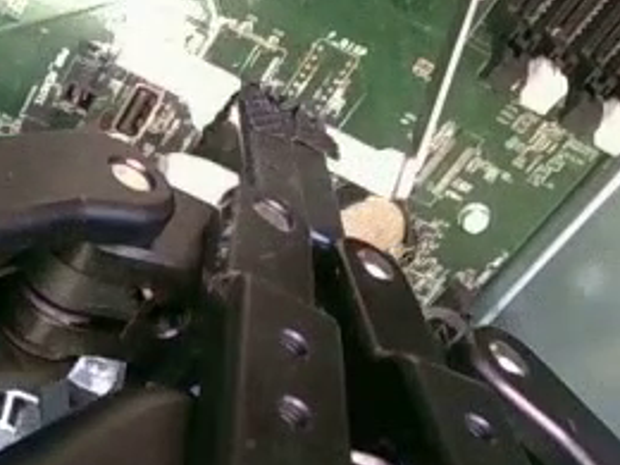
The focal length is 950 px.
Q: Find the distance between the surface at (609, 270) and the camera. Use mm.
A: 236 mm
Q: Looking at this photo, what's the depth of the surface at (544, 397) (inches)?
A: 4.6 in
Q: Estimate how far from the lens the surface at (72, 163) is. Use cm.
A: 10.7 cm
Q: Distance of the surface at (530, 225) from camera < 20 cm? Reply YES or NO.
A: NO
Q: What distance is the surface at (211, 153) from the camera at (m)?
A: 0.157 m
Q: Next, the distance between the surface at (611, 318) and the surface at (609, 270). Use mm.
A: 16 mm
